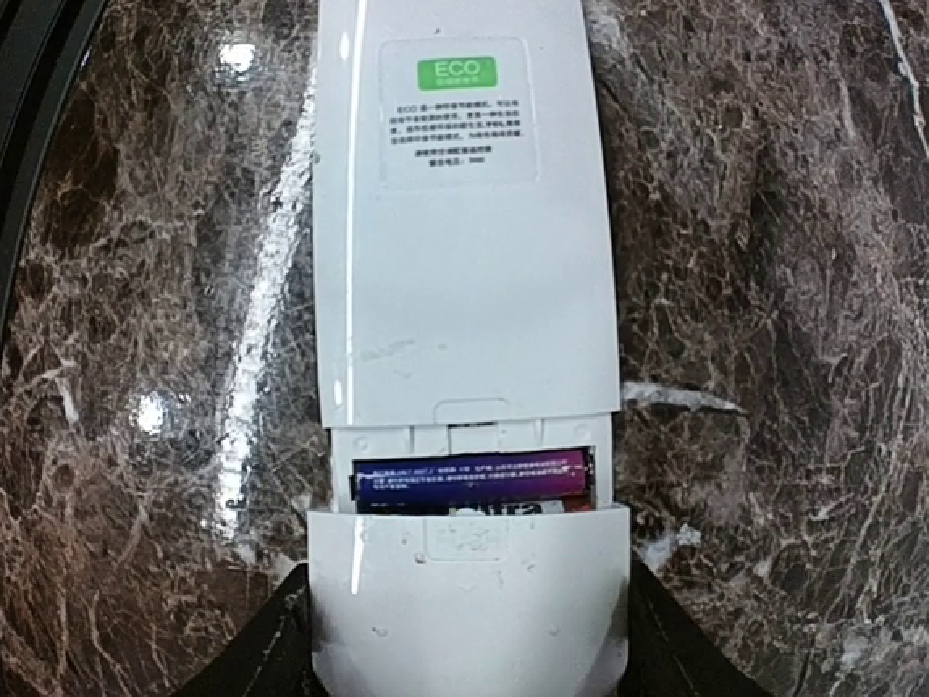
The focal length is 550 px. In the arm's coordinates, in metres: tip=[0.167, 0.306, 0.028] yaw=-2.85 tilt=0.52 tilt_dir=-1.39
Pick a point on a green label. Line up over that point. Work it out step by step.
Green label: pixel (440, 73)
Spot straight below the gripper: (468, 591)
Error right in the picture ≈ -0.005 m
Error up in the picture ≈ 0.097 m
Picture right, in the arm's axes = (cos(yaw), sin(yaw)) = (cos(-2.85), sin(-2.85)) = (-0.958, -0.287)
Picture up, in the arm's axes = (-sin(yaw), cos(yaw)) = (0.287, -0.958)
Move = error right * picture right + error up * picture up = -0.005 * (-0.958, -0.287) + 0.097 * (0.287, -0.958) = (0.033, -0.091) m
Target = tip + move = (0.167, 0.306) + (0.033, -0.091) = (0.200, 0.215) m
Distance to move = sqrt(0.033^2 + (-0.091)^2) = 0.097 m
Lined up before the move (within 0.02 m)? 0.097 >= 0.02, so no
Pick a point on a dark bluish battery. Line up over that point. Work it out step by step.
Dark bluish battery: pixel (414, 482)
Spot straight below the gripper: (468, 591)
Error right in the picture ≈ -0.010 m
Error up in the picture ≈ 0.021 m
Picture right, in the arm's axes = (cos(yaw), sin(yaw)) = (cos(-2.85), sin(-2.85)) = (-0.958, -0.287)
Picture up, in the arm's axes = (-sin(yaw), cos(yaw)) = (0.287, -0.958)
Move = error right * picture right + error up * picture up = -0.010 * (-0.958, -0.287) + 0.021 * (0.287, -0.958) = (0.016, -0.017) m
Target = tip + move = (0.167, 0.306) + (0.016, -0.017) = (0.183, 0.289) m
Distance to move = sqrt(0.016^2 + (-0.017)^2) = 0.023 m
Lined up before the move (within 0.02 m)? 0.023 >= 0.02, so no
